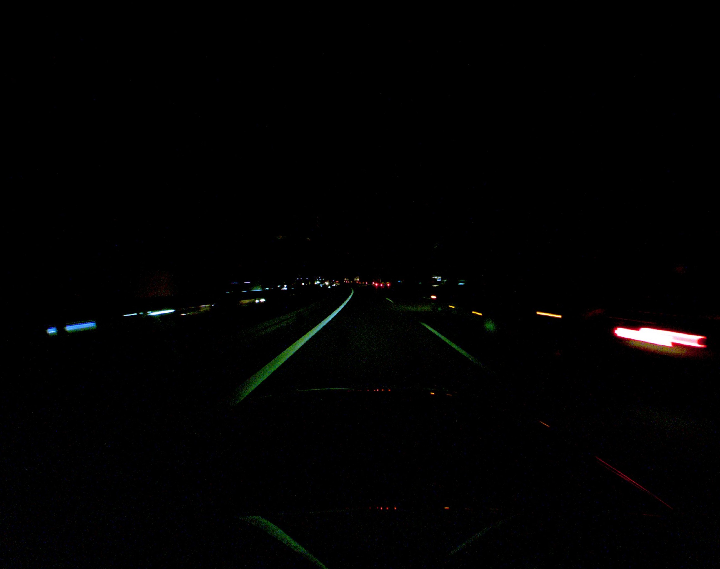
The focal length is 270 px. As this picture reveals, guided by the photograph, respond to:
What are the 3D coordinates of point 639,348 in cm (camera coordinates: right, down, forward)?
(295, 69, 290)

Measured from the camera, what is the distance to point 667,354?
2924 mm

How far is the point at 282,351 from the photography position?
618 cm

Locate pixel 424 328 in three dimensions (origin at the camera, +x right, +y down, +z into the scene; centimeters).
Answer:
(200, 151, 908)

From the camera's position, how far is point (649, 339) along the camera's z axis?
290cm

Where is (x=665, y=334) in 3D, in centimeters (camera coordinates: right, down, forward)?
(299, 50, 269)

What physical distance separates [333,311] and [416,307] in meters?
5.17

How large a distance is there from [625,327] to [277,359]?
5512mm

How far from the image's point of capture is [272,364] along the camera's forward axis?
519 cm

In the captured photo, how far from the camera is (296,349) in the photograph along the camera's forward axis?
6447mm

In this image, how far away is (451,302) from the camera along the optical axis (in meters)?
9.25

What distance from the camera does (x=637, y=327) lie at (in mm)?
2912

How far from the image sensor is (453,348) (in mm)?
6188

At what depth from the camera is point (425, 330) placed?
8.62 meters
